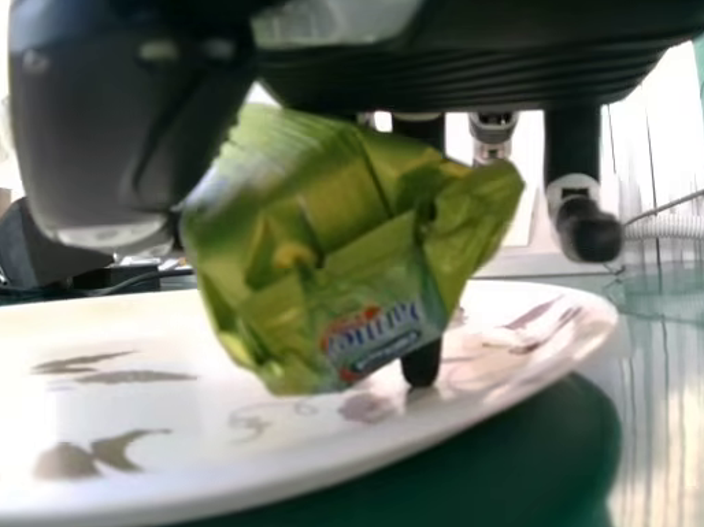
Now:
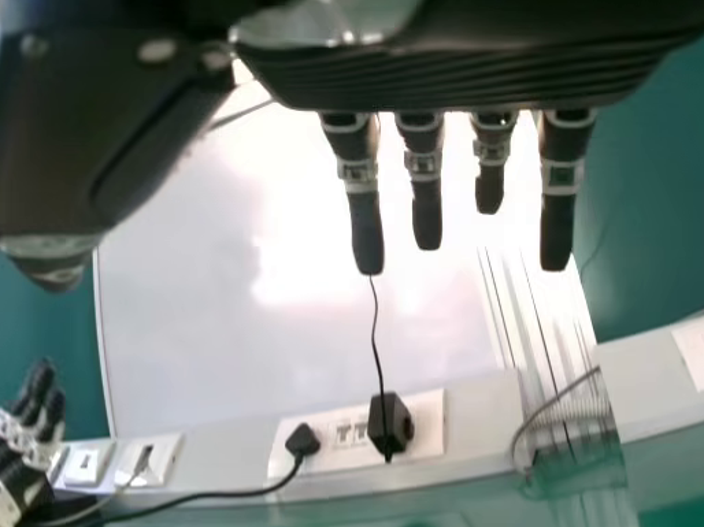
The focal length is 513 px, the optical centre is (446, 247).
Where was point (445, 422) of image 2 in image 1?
[534, 217]
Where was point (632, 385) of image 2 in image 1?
out of view
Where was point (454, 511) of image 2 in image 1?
hidden
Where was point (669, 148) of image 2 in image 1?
out of view
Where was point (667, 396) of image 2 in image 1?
out of view
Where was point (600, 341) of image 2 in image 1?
out of view
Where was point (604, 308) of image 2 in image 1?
out of view
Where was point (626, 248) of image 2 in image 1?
out of view
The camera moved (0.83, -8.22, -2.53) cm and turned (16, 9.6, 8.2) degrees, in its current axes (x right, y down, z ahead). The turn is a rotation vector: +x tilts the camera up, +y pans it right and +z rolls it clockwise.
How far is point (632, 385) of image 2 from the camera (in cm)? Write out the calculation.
Match in image 1: out of view, so can't triangulate
Depth ≈ 48.8 cm
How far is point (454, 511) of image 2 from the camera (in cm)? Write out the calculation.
Match in image 1: hidden, so can't triangulate
Depth ≈ 39.8 cm
